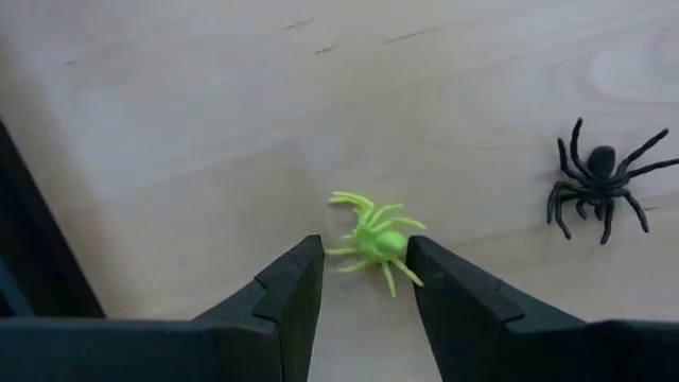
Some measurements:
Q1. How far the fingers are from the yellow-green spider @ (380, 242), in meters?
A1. 0.015

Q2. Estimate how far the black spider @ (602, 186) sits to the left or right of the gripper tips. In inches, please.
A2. 2.2 right

